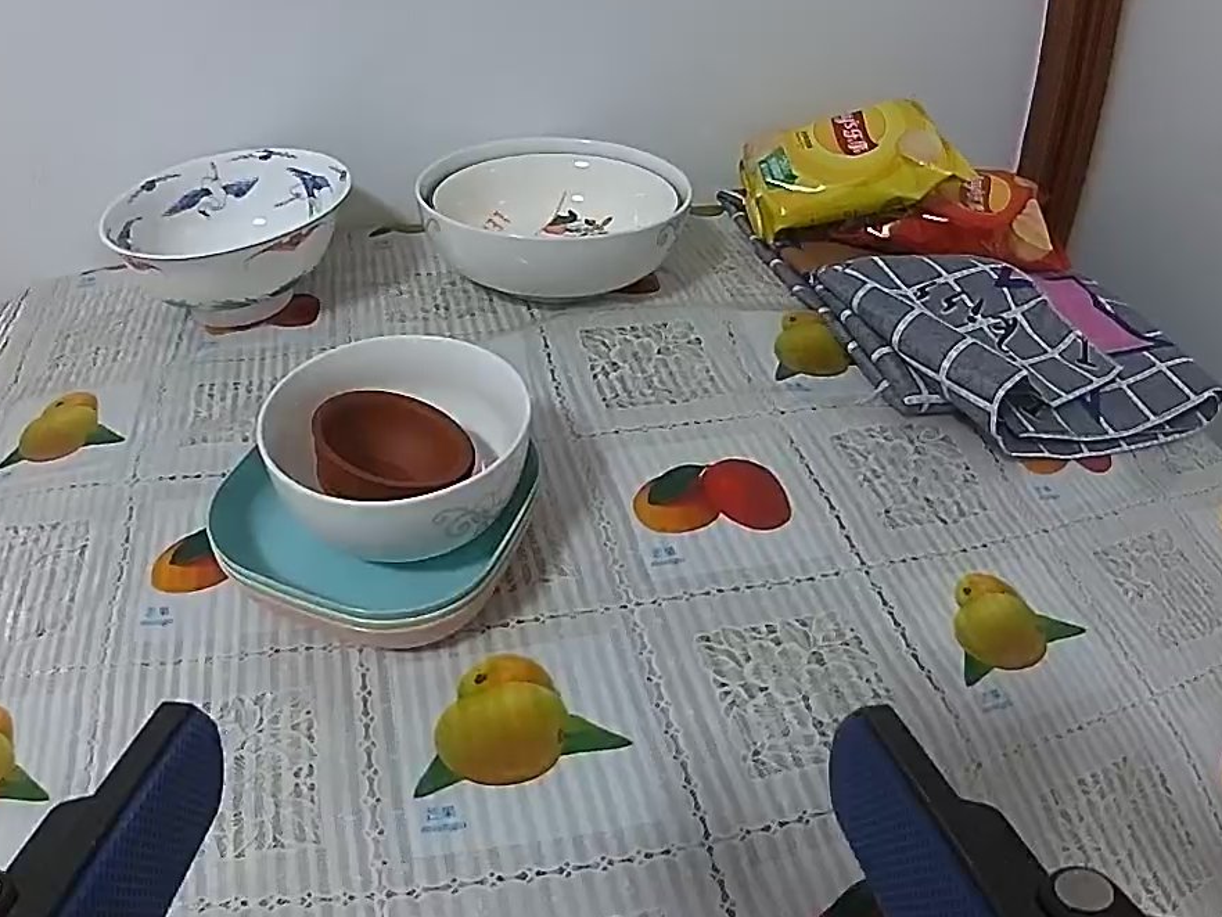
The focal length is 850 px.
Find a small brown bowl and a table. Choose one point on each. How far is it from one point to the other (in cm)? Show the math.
Small brown bowl: at (388, 441), depth ≈ 38.8 cm
Table: at (610, 840), depth ≈ 30.0 cm
Gap in the image plane ≈ 18.0 cm
Depth gap = 38.8 - 30.0 = 8.8 cm
Distance = √(gap in the image plane² + depth gap²) = √(18.0² + 8.8²) = 20.0 cm
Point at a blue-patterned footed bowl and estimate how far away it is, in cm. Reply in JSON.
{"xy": [222, 223], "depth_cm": 61.1}
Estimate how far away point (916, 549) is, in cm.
41.2
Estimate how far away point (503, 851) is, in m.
0.30
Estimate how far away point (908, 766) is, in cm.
9.6
